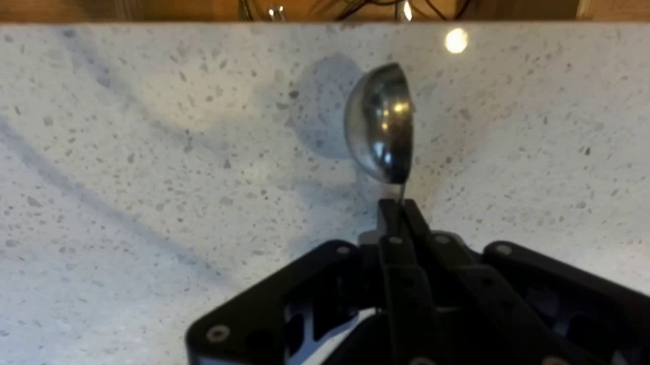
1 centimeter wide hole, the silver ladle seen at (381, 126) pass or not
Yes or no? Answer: no
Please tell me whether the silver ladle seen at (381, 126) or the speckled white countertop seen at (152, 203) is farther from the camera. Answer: I'd go with the speckled white countertop.
